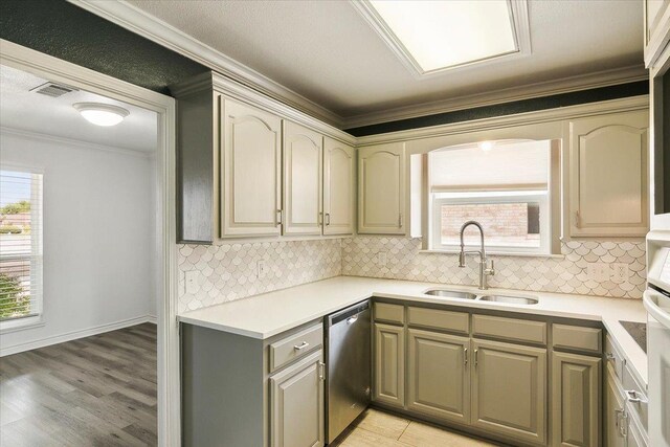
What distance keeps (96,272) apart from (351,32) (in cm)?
459

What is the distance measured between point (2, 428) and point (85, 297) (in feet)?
7.54

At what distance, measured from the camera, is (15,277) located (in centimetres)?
411

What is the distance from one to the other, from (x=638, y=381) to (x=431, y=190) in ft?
6.94

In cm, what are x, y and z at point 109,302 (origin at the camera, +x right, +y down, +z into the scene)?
(-310, 108, 484)

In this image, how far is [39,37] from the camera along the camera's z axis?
1494 mm

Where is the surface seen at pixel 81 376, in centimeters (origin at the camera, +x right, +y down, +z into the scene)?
(-244, 147, 339)

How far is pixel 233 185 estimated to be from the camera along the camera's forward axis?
1.98 metres

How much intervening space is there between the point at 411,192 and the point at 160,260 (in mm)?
1983

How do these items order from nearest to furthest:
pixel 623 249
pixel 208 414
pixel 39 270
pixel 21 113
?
pixel 208 414, pixel 623 249, pixel 21 113, pixel 39 270

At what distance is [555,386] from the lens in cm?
210

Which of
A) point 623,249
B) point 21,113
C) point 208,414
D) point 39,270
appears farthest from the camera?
point 39,270

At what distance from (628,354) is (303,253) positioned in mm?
2222

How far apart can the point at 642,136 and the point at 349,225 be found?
210 cm

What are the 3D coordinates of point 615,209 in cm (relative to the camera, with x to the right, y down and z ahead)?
(177, -9, 223)

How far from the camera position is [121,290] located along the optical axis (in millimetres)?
4965

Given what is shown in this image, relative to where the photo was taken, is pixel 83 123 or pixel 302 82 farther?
pixel 83 123

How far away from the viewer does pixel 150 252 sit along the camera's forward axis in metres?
5.33

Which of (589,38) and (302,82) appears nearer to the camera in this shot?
(589,38)

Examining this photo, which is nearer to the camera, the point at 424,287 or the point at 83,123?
the point at 424,287

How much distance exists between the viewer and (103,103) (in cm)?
307

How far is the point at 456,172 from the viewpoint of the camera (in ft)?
10.1

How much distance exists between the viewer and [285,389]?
183 cm
